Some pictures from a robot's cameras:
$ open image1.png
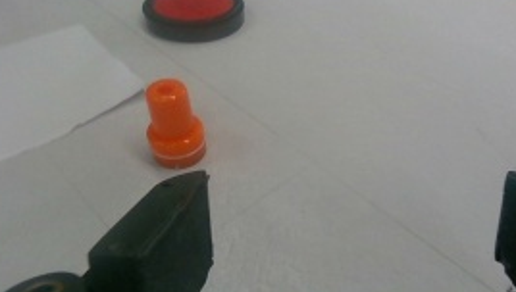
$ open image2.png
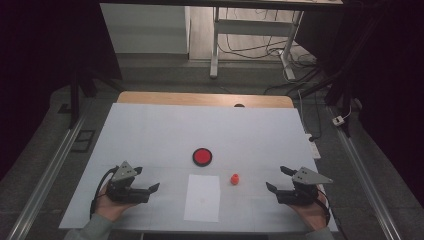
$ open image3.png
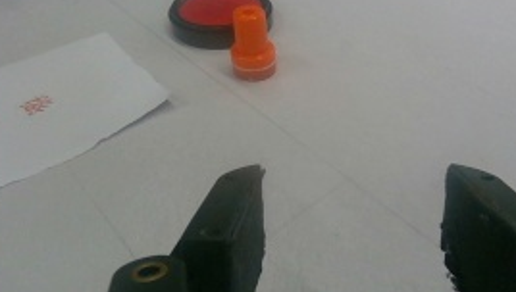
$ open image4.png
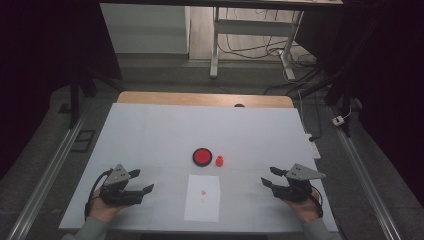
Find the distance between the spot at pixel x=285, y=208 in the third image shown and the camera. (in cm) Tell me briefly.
Somewhere near 18.0cm.
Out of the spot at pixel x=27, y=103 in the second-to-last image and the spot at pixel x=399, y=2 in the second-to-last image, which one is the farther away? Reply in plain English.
Looks like the spot at pixel x=399, y=2 in the second-to-last image.
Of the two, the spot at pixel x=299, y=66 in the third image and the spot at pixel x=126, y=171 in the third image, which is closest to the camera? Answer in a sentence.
The spot at pixel x=126, y=171 in the third image is nearer.
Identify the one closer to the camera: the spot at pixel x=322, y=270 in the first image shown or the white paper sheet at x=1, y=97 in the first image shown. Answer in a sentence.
The closer one is the spot at pixel x=322, y=270 in the first image shown.
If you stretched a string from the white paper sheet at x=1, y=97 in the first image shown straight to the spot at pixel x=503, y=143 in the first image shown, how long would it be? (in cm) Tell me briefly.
Around 27.7cm, point to point.
